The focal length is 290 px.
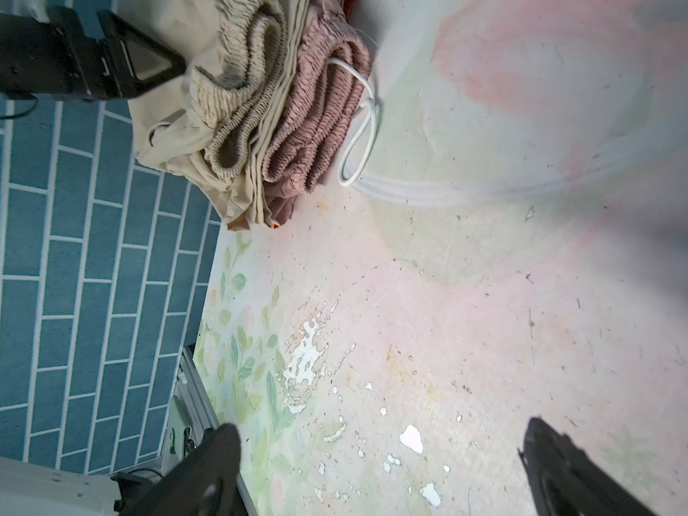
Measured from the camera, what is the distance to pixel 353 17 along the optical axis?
31.5cm

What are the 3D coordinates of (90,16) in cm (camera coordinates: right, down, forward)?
(-22.2, -20.0, 29.4)

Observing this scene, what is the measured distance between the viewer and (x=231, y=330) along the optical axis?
48.0cm

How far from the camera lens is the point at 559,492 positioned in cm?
6.6

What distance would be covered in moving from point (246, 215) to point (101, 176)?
0.295 metres

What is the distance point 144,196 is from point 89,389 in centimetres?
34.7

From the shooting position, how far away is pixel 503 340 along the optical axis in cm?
17.2

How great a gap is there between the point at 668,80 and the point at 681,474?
0.567 feet

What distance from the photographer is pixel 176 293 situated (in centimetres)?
60.6

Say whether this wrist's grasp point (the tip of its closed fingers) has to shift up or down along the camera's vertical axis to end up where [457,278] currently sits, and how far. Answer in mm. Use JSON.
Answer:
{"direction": "up", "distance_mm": 40}

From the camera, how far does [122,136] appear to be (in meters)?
0.487

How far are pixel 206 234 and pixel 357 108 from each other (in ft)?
1.391

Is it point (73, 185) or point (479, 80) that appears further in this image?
point (73, 185)

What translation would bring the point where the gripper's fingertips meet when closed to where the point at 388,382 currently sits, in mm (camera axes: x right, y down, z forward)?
(29, 44, 146)

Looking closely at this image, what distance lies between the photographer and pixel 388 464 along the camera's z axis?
230mm

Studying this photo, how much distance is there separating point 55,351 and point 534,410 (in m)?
0.688

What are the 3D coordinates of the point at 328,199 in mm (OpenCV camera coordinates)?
(-15, -59, 322)

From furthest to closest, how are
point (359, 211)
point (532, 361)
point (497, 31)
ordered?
point (359, 211) > point (497, 31) > point (532, 361)

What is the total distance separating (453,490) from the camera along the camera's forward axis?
0.613ft

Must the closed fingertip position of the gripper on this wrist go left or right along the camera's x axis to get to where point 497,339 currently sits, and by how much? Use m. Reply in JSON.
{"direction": "right", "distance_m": 0.089}

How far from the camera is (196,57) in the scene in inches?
11.48

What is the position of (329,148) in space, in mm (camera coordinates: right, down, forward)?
(-13, -108, 314)

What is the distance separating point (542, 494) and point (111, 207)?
61.8 centimetres

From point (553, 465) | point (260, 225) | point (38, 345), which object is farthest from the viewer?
point (38, 345)

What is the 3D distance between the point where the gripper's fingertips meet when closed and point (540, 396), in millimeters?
122

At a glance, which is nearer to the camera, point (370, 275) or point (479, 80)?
point (479, 80)

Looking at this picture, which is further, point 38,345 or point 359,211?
point 38,345
